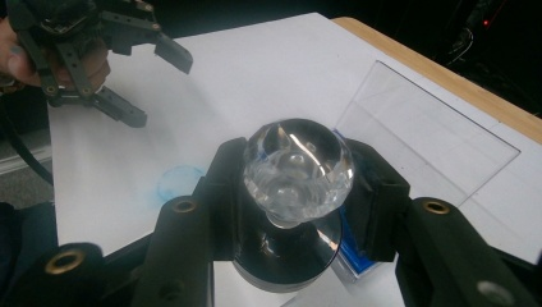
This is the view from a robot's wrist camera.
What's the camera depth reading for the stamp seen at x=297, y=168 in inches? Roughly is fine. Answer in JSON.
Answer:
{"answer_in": 3}
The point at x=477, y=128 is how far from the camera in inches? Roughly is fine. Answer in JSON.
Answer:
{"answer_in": 8}
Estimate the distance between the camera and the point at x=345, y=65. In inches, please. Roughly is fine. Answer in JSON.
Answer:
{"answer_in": 17}
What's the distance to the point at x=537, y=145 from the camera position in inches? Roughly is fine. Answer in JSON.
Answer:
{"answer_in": 13}
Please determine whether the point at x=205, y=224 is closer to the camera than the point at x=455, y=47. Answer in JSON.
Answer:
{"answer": true}
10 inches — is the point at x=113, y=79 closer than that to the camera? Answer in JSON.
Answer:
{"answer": false}
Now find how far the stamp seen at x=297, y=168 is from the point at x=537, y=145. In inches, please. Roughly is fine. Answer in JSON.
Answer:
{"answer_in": 16}
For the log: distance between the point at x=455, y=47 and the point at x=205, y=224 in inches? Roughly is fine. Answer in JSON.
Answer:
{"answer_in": 78}
